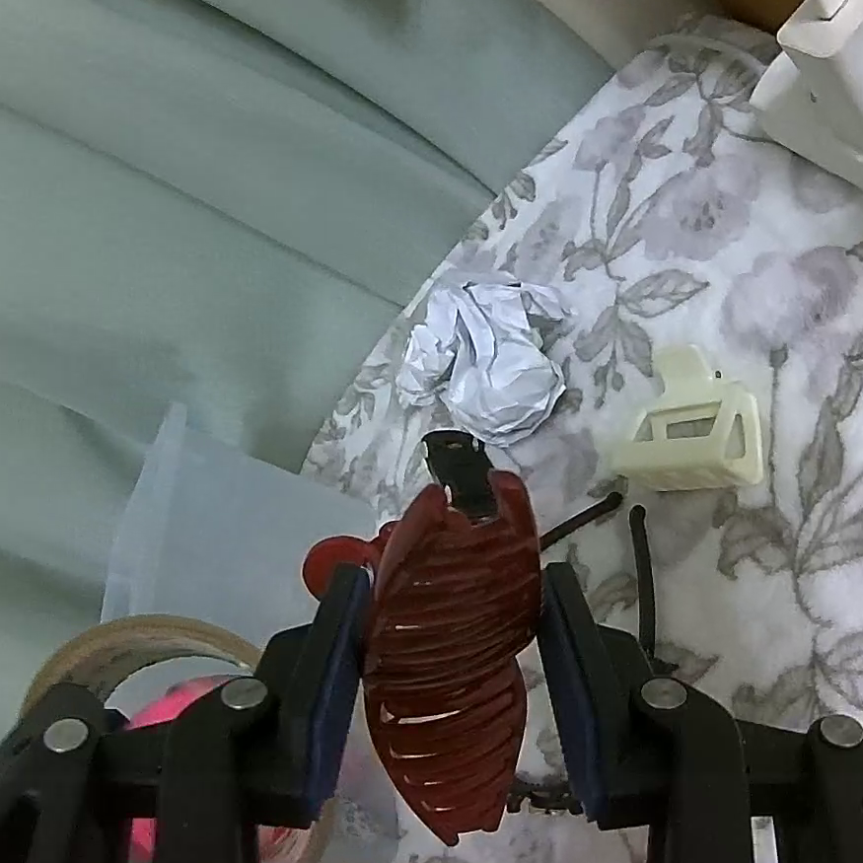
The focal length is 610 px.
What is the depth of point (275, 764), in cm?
6.9
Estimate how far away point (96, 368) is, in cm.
44.7
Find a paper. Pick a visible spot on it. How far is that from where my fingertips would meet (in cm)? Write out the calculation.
Where the fingertips would meet: pixel (450, 584), depth: about 12.9 cm
Paper: pixel (474, 353), depth: about 30.5 cm
Forward = object depth - fingertip depth = 30.5 - 12.9 = 17.6 cm
Right of the fingertips: about 1.4 cm
Down from the fingertips: about -6.8 cm
Distance = sqrt(forward^2 + right^2 + down^2) = sqrt(17.6^2 + 1.4^2 + (-6.8)^2) = 18.9 cm
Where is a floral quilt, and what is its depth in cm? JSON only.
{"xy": [836, 580], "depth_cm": 15.8}
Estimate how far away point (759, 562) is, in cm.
18.5
